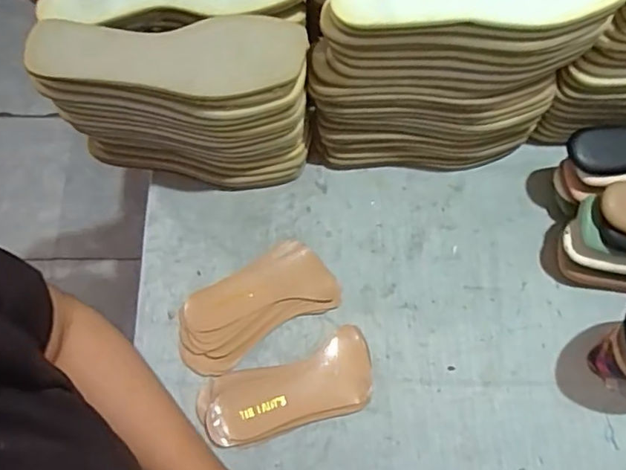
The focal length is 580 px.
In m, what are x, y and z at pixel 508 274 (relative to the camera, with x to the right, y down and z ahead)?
(0.216, 0.042, 0.646)

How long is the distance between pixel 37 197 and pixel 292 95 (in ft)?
4.00

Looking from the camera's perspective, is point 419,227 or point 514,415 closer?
point 514,415

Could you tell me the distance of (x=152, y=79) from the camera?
486 millimetres

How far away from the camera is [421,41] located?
488 millimetres

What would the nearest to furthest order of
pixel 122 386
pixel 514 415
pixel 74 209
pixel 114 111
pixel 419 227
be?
pixel 122 386 < pixel 114 111 < pixel 514 415 < pixel 419 227 < pixel 74 209

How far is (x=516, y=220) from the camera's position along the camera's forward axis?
0.67 meters

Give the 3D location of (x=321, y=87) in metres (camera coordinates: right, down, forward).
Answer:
(0.007, -0.140, 0.544)

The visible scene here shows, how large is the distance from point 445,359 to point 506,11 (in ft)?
1.11

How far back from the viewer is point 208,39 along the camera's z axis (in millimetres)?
510

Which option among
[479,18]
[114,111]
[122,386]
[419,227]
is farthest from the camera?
[419,227]

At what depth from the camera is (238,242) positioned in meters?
0.64

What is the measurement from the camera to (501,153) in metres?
0.66

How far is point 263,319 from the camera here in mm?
606

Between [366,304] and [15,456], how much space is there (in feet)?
1.40

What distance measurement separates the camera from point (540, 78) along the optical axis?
55.7cm

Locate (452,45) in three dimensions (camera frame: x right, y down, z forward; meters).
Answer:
(0.118, -0.161, 0.490)

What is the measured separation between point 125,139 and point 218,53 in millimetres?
155

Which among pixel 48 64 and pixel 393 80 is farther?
pixel 393 80

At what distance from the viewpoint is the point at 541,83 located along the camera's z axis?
564mm

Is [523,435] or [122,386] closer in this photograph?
[122,386]

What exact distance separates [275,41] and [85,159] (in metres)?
1.11

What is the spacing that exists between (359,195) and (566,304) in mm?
254
